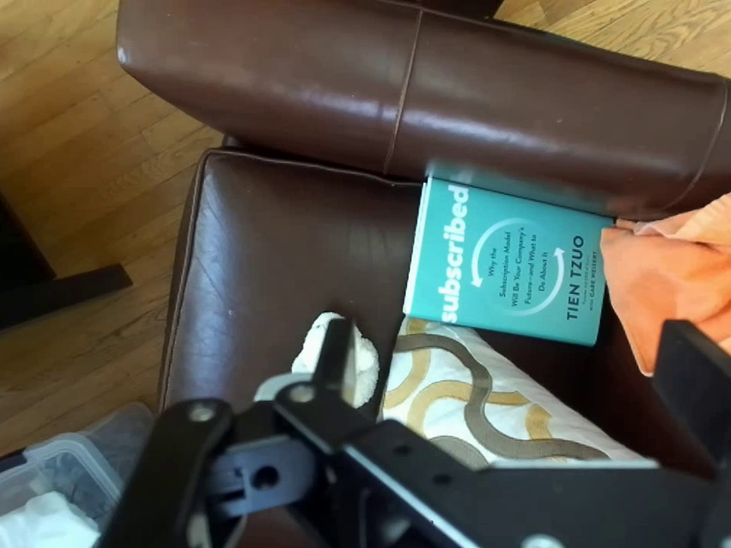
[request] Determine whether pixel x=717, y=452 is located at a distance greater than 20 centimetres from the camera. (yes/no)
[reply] No.
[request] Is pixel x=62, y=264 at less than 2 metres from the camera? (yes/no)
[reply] Yes.
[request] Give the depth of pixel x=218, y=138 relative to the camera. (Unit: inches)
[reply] About 43.8 inches.
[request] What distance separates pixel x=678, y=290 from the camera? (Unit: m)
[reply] About 0.514 metres.
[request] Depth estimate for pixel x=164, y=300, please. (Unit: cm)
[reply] About 117.0 centimetres.
